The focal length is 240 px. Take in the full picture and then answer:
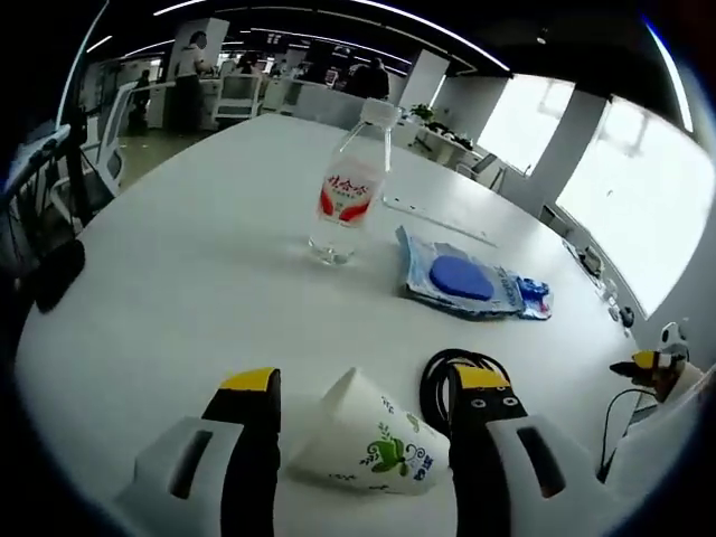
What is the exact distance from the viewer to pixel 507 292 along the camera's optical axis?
32.0 cm

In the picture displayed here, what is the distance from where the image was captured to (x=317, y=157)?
19.46 inches

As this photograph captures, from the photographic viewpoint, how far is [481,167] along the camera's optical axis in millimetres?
2570

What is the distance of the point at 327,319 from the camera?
0.21 meters

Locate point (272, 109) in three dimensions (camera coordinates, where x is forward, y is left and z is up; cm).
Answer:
(361.4, 180.4, 306.6)

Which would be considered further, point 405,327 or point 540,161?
point 540,161

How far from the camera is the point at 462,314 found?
0.898 ft

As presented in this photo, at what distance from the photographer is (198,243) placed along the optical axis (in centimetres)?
21.0

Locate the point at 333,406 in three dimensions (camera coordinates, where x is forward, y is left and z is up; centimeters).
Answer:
(10.2, 1.5, -7.0)

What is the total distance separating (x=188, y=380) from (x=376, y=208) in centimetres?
36.1

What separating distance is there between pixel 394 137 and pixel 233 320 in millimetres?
3143

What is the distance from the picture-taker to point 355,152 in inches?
6.92

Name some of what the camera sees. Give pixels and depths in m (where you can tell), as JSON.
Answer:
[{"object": "clear water bottle", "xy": [349, 185]}, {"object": "white table", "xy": [201, 257], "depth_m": 0.200}, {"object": "coiled black cable", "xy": [439, 380]}, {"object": "thin black wire", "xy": [606, 415]}, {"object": "white paper cup", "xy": [369, 445], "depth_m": 0.091}, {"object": "flat blue packet", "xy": [470, 280], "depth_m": 0.311}]

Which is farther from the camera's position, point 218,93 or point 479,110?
point 479,110

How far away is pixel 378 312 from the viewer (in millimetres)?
234

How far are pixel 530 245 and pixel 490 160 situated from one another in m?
2.45

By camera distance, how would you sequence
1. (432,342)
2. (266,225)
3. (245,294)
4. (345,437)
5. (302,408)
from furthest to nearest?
(266,225) → (432,342) → (245,294) → (302,408) → (345,437)

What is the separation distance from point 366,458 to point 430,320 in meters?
0.18
